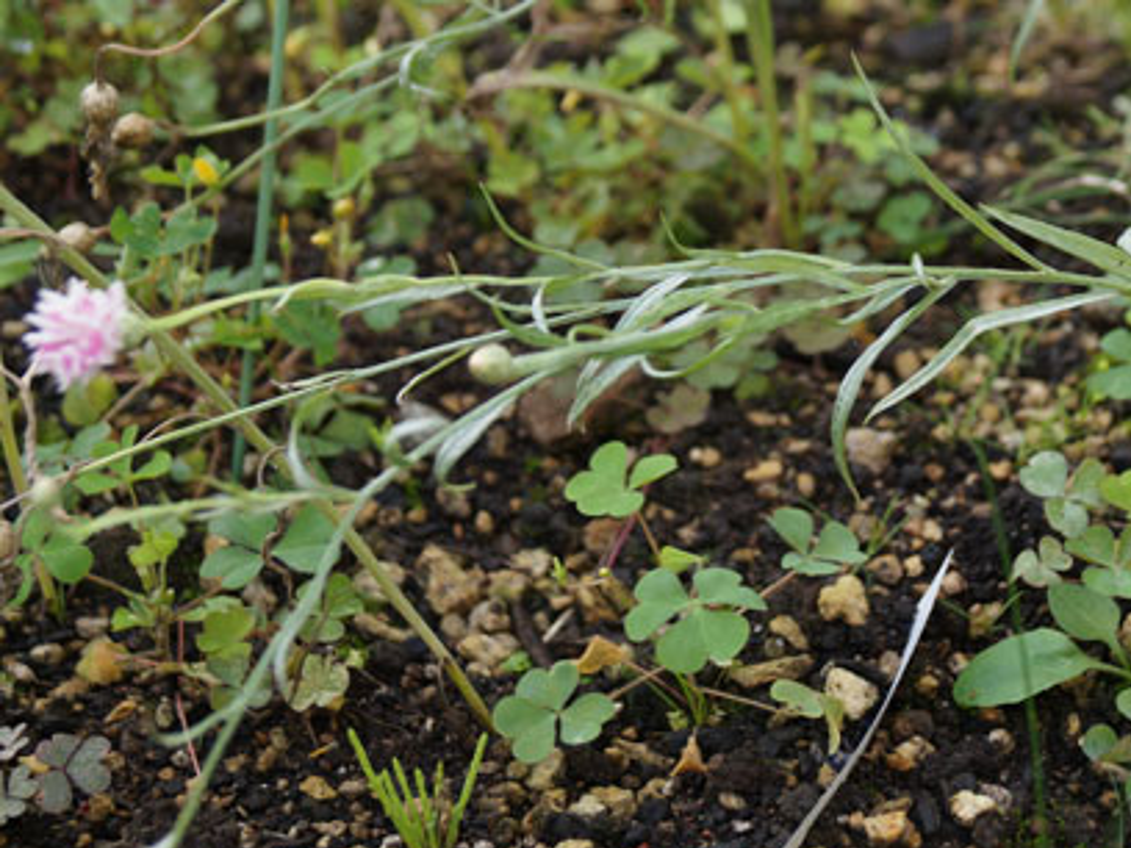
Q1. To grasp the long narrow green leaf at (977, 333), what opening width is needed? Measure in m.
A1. 0.005

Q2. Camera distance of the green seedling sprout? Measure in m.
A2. 0.639

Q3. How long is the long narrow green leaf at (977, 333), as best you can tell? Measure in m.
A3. 0.073

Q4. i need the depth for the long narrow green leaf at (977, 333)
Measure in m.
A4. 0.623

